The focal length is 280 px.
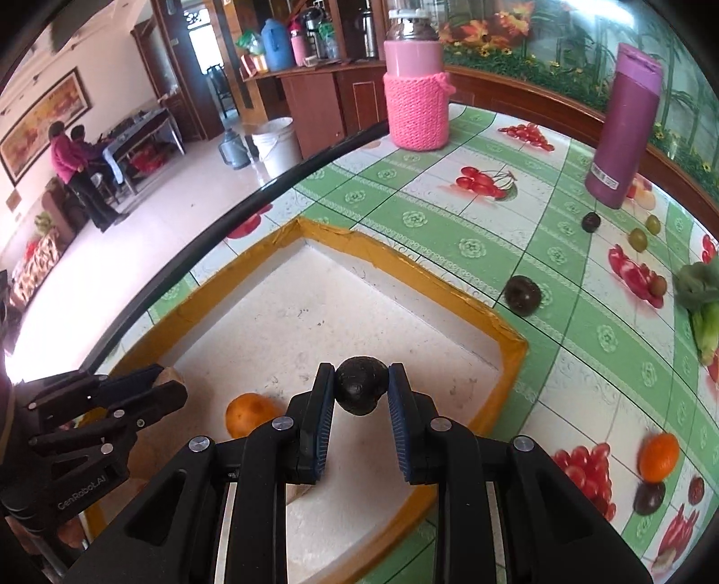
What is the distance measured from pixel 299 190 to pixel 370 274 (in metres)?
0.153

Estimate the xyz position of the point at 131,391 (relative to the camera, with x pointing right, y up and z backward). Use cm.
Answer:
(-14.4, -5.8, -12.5)

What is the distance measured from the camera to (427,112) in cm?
25.4

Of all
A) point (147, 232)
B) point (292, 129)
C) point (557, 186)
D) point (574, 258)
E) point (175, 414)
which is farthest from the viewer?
point (147, 232)

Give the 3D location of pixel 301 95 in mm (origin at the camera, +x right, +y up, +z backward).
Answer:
(-297, 1086, -1152)

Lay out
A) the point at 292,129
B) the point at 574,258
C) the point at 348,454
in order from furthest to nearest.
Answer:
the point at 292,129 > the point at 574,258 > the point at 348,454

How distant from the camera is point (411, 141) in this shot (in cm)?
29.1

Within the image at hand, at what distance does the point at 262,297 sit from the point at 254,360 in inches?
2.04

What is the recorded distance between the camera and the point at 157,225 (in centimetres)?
173.6

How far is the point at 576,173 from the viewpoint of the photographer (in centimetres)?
26.2

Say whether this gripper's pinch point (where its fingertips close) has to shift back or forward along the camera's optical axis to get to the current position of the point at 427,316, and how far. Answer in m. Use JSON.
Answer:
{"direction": "forward", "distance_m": 0.038}

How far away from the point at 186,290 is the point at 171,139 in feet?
13.239

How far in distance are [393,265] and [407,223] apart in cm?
8.7

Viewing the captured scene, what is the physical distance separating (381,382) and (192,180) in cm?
274.2

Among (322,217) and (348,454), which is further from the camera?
(322,217)

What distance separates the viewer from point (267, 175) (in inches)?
70.90

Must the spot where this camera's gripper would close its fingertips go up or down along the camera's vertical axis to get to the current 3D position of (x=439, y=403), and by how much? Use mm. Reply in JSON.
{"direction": "down", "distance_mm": 22}

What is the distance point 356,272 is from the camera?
198 millimetres

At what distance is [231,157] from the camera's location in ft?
6.151

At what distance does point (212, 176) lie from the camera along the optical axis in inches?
79.02

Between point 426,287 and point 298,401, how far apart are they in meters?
0.093

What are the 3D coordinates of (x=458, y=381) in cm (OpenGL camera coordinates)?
(5.9, -4.8, -14.9)

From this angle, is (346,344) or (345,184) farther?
(345,184)

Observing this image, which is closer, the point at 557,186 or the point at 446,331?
the point at 446,331

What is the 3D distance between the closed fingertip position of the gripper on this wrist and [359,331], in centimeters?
5.1

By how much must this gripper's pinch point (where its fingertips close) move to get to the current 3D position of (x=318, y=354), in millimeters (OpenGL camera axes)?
(-26, 2, -43)

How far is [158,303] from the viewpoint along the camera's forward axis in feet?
0.719
